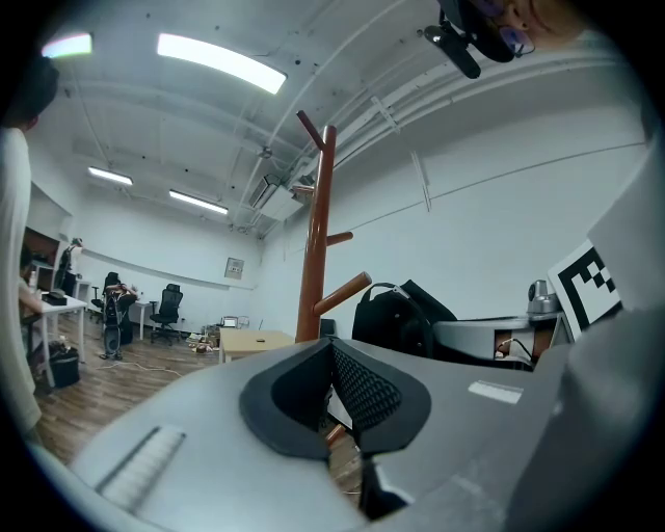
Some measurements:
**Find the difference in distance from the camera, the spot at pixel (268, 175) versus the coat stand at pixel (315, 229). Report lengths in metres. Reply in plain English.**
1.98 m farther.

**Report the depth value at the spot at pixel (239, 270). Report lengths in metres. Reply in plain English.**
4.05 m.

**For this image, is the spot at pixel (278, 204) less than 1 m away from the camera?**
no

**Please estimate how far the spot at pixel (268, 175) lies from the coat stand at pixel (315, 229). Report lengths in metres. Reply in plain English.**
About 2.62 m apart.

